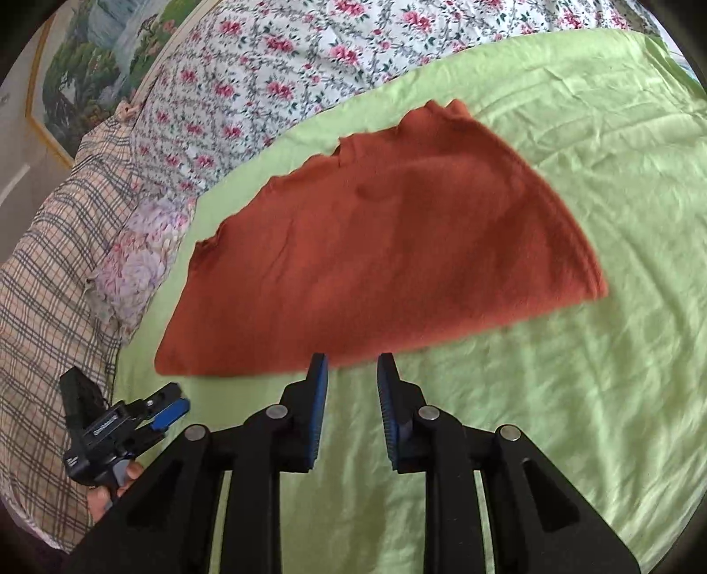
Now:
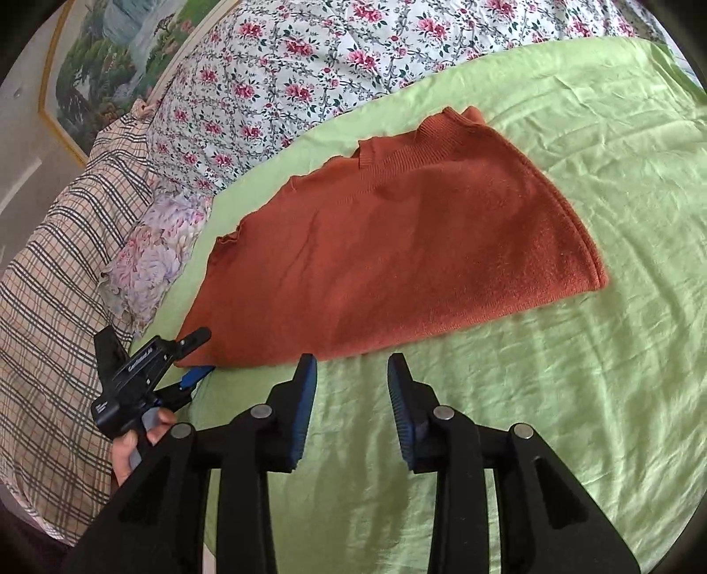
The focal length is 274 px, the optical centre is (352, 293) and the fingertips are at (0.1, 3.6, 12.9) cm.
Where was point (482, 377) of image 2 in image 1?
[465, 397]
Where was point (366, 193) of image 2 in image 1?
[346, 192]
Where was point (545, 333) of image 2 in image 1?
[536, 348]
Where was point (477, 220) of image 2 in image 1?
[463, 220]
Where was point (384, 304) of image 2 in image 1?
[365, 312]
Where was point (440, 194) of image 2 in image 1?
[423, 191]
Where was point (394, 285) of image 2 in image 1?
[375, 290]
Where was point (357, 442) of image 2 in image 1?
[334, 458]
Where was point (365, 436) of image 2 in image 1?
[342, 453]
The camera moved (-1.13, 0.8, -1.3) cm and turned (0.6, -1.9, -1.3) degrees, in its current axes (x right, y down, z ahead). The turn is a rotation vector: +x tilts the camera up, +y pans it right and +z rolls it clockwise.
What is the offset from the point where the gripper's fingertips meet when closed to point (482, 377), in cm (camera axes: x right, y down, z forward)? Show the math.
Same point in image 1: (465, 397)
Lens distortion: significant, but it mostly cancels in the depth
Without the rotation = (465, 397) rotated by (-0.6, 1.9, 1.3) degrees = (474, 405)
Parallax in y = 405 - 377 = 28 px
Pixels from centre = 405 - 293 = 112 px
Depth = (focal length · move down - pixels from centre · move ahead) / parallax = (274 · 0.8 - 112 · (-1.3)) / 28 = (219.2 - (-145.6)) / 28 = 364.8 / 28 = 13.0 cm
Right of the camera ≈ 7.0 cm
Down from the camera ≈ 4.5 cm
Offset = (right, down, depth) - fingertips = (7.0, 4.5, 13.0) - (0.1, 3.6, 12.9) = (6.9, 0.9, 0.1) cm
Would closing now pinch that exact spot? no
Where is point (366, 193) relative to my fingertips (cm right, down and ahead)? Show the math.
Same point in image 1: (346, 192)
Lens distortion: small
Without the rotation = (346, 192) rotated by (-0.6, 1.9, 1.3) degrees = (357, 195)
Parallax in x = 357 - 366 = -9 px, too small to triangulate
Depth by eye ≈ 30.8 cm
Right of the camera ≈ 1.6 cm
Down from the camera ≈ -11.9 cm
Offset = (right, down, depth) - fingertips = (1.6, -11.9, 30.8) - (0.1, 3.6, 12.9) = (1.5, -15.5, 17.9) cm
Would closing now pinch that exact spot? no
